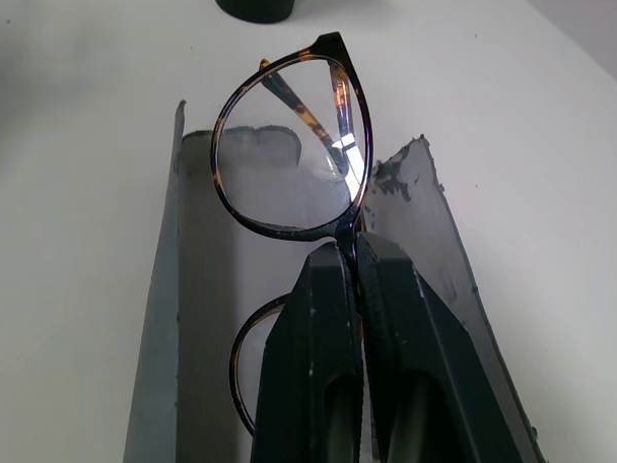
pixel (222, 122) distance from lens:
12 centimeters
camera-nearest of pixel (414, 328) and pixel (367, 156):
Pixel (414, 328)
camera-to-pixel (419, 161) distance:
20 centimeters
pixel (432, 234) distance from lens:
18 centimeters
pixel (325, 250) z-depth:
9 centimeters
depth at pixel (271, 156):
14 centimeters
